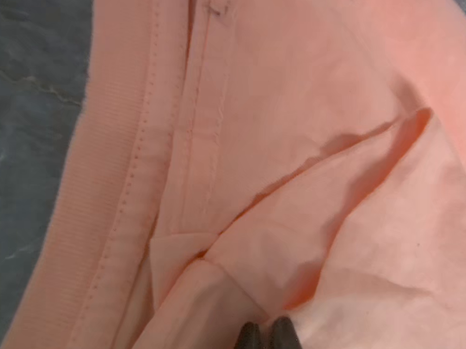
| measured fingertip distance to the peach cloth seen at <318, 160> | 2.2 inches. |
